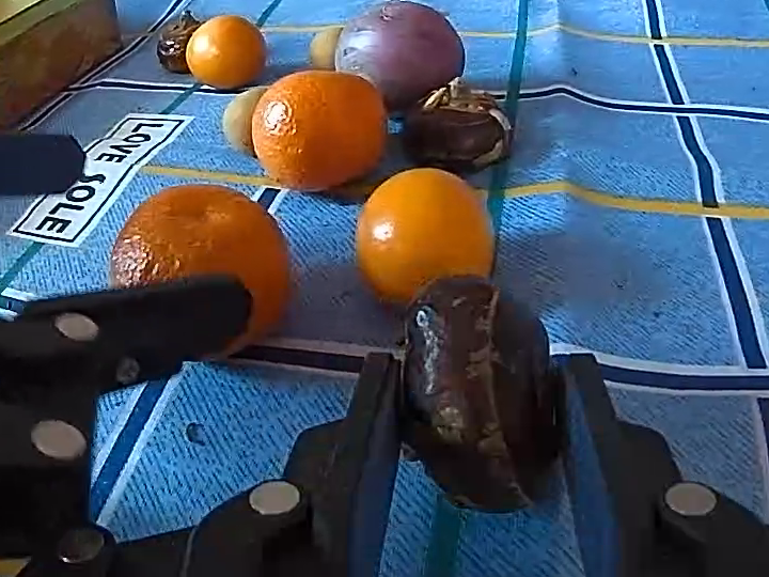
Q: With the orange at (422, 227) as the destination, does the dark brown fruit at (481, 425) travel closer to the camera or farther from the camera?
A: farther
Q: Does the dark brown fruit at (481, 425) measure under 6 cm across? Yes or no?
A: yes
Q: In the camera image, is the dark brown fruit at (481, 425) up or down from the purple fruit at (404, 48)?
A: down
